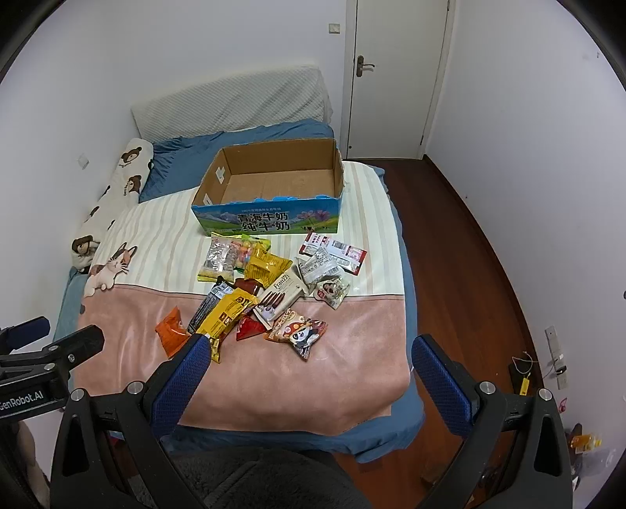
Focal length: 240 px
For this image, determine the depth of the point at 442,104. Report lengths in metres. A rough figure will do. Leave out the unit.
1.45
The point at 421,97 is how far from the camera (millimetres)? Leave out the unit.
1466
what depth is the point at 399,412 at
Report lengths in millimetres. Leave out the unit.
517
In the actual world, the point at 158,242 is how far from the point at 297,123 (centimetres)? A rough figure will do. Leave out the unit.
143
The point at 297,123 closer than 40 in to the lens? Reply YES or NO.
NO
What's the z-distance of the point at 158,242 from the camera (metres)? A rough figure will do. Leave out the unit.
0.56
